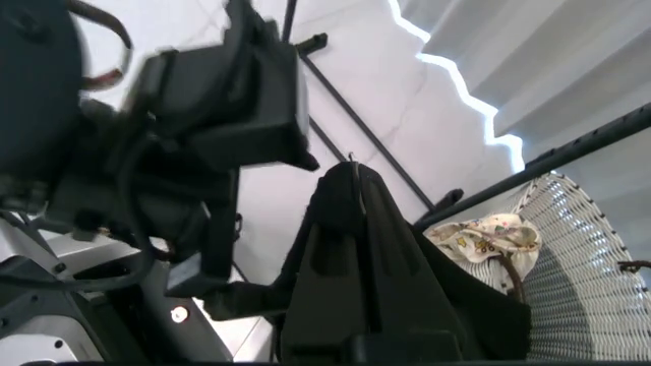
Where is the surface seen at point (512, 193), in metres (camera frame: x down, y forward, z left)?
(0.024, 0.692, -0.397)

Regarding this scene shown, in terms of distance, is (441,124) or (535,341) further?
(441,124)

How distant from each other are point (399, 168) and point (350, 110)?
10.03 inches

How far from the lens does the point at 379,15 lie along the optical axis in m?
1.32

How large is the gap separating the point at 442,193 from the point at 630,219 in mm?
613

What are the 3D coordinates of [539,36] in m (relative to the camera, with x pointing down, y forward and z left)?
(-0.450, 0.998, -0.660)

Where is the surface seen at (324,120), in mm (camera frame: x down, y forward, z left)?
(-205, 1085, -2)

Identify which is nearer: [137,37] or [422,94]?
[137,37]

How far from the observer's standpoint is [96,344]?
348 millimetres

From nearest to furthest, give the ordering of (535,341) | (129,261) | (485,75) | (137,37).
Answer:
1. (129,261)
2. (535,341)
3. (137,37)
4. (485,75)

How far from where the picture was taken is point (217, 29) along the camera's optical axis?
1.10 m

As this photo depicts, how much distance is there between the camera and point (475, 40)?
1179 mm

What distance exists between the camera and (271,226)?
925 mm

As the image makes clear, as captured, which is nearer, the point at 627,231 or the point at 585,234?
the point at 585,234

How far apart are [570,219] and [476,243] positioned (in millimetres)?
300

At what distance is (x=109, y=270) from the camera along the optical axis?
569 millimetres

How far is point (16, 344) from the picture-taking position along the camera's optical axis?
1.055ft

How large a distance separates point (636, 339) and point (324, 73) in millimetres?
1043

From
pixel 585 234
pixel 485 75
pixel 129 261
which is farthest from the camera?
pixel 485 75

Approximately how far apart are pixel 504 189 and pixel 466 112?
0.65 m

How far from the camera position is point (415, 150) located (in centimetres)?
113.6

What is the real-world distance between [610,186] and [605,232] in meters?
0.57

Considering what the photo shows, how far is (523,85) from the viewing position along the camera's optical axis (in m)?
1.13
